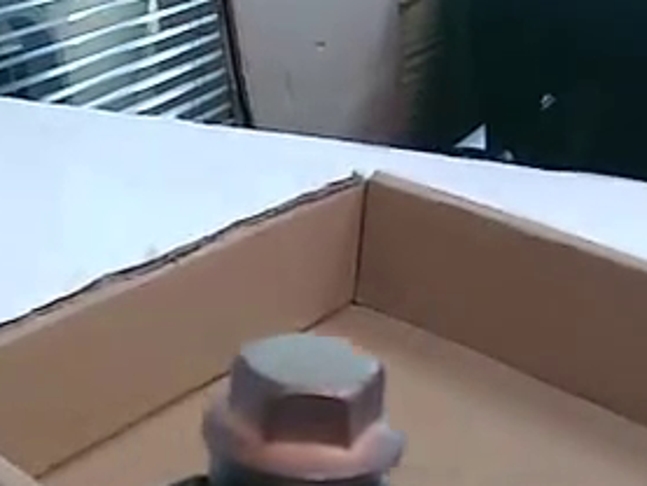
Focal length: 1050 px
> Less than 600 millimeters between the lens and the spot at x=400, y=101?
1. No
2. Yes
1
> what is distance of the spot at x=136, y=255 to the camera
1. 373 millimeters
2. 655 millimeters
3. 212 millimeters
1
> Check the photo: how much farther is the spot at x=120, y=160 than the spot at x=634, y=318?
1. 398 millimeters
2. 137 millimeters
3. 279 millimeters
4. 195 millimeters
4
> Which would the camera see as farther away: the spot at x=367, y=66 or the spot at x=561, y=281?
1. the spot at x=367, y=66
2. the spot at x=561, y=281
1
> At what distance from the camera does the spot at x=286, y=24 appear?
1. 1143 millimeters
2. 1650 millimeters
1
